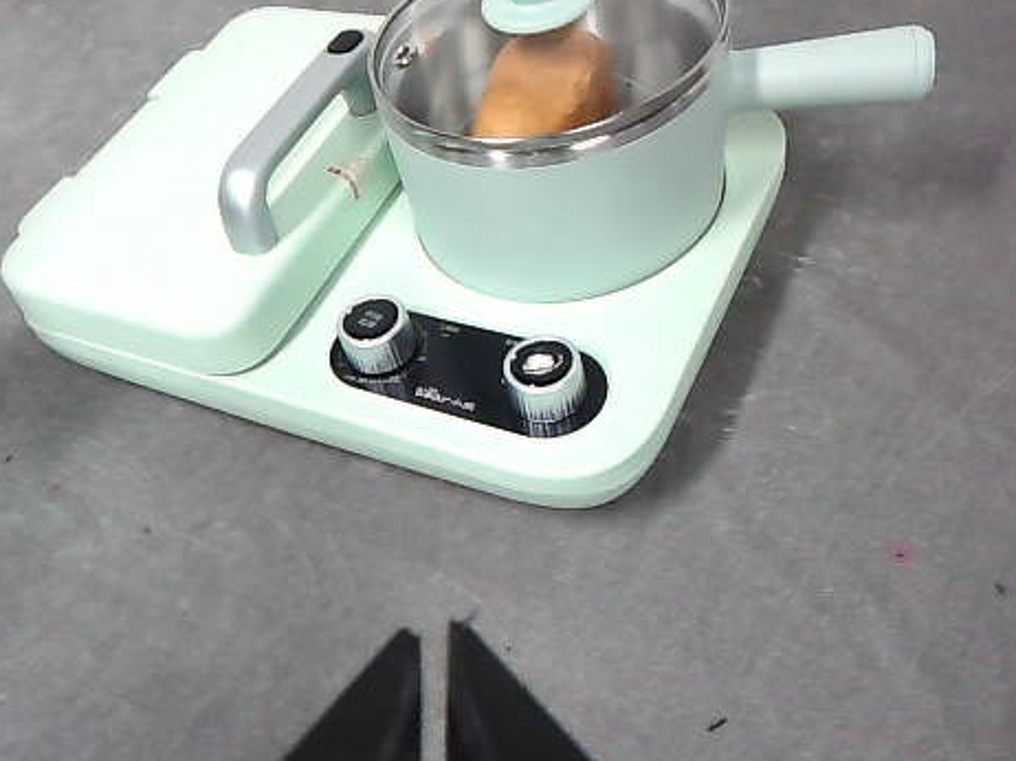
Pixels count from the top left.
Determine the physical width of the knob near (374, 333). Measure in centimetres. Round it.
I'd say 3 cm.
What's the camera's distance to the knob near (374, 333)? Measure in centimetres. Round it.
About 44 cm from the camera.
